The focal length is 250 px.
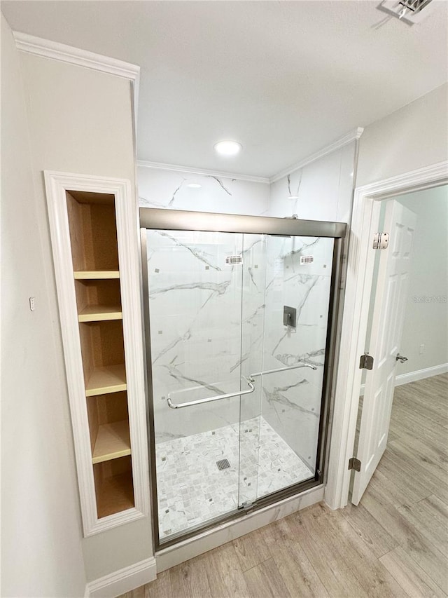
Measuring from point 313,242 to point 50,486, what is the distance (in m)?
1.86

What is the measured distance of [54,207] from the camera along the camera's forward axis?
884 millimetres

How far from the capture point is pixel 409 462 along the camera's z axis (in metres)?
2.10

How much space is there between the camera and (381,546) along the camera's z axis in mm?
1481

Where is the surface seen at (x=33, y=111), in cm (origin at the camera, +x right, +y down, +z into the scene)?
(-64, -62, 84)

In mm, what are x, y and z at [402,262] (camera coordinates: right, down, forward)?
(1205, -245, 1705)

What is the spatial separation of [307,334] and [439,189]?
265 centimetres

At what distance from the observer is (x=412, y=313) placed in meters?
3.15

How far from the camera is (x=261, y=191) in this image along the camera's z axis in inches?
92.9

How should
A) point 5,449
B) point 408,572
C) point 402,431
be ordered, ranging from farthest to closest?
point 402,431 > point 408,572 > point 5,449

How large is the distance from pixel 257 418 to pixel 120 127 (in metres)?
2.08

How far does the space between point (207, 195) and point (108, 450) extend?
1.91m

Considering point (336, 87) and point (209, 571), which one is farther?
point (209, 571)

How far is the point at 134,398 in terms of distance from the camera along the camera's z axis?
43.4 inches

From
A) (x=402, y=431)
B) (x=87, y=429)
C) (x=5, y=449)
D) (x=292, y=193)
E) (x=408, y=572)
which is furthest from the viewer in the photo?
(x=402, y=431)

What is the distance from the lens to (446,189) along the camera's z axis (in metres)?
3.03

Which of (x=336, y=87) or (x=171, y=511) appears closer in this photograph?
(x=336, y=87)

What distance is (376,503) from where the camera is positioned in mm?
1750

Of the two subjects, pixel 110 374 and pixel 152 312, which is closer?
pixel 110 374

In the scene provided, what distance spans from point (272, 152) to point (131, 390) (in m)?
1.70

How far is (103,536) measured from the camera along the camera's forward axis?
3.90 feet

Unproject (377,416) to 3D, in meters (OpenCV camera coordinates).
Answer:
(1.06, 0.81, 1.75)

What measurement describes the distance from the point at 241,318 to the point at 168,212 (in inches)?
50.7
